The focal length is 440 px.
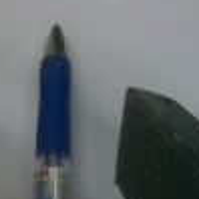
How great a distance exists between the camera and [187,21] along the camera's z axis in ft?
0.633

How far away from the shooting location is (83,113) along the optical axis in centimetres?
16.4

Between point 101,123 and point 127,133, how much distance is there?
0.064 m

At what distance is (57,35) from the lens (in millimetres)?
172

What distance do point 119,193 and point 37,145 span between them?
3.2 cm

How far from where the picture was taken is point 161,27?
18.9cm

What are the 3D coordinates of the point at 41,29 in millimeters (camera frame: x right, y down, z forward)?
(-24, -29, 179)

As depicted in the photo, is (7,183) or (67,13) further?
(67,13)

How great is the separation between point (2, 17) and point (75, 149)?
0.064 meters

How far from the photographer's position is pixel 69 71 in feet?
0.535

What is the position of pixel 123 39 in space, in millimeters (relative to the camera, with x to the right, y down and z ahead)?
(9, -24, 183)

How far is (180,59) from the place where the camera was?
183mm

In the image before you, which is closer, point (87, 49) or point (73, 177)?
point (73, 177)

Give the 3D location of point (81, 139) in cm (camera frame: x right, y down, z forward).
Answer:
(-0.7, 1.4, 15.9)

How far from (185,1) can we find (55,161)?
3.77 inches

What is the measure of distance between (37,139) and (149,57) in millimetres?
59

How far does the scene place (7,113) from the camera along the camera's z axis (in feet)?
0.519

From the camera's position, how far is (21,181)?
147 millimetres

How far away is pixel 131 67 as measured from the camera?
0.178 metres
